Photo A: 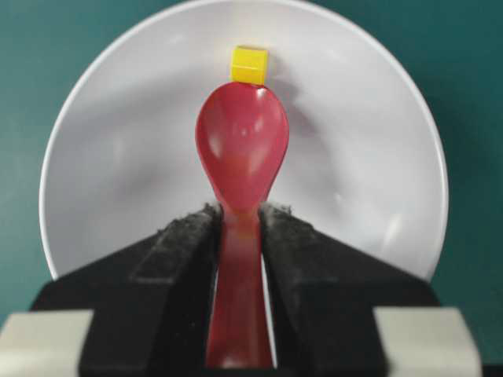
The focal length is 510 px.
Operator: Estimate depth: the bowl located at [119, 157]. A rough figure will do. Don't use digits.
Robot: two hundred twenty-seven millimetres
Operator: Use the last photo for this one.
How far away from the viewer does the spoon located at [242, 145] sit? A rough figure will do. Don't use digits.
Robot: one hundred ninety-one millimetres
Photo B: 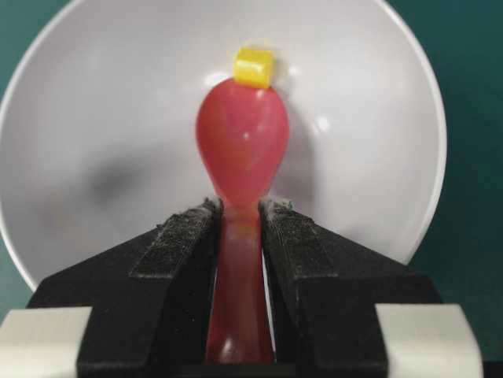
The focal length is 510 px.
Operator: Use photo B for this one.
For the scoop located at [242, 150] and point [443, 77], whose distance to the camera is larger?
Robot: point [443, 77]
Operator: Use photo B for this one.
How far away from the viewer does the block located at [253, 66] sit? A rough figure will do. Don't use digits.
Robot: two hundred millimetres
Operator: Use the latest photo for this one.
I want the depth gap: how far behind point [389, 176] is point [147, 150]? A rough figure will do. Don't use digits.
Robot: forty millimetres
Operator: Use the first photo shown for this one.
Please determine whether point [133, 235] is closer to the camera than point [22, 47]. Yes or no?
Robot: yes
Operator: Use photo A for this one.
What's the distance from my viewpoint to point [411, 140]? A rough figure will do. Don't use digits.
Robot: one hundred ninety-four millimetres
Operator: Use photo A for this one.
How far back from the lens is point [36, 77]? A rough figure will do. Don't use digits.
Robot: two hundred eighty-five millimetres
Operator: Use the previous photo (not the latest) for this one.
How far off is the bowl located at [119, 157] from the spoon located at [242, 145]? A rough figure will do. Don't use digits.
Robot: sixty-six millimetres
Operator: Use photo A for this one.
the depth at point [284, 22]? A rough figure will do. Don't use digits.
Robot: two hundred one millimetres
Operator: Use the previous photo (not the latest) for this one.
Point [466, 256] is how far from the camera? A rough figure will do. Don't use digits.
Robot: two hundred forty-one millimetres
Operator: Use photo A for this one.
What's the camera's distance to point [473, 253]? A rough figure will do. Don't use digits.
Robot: two hundred forty-one millimetres
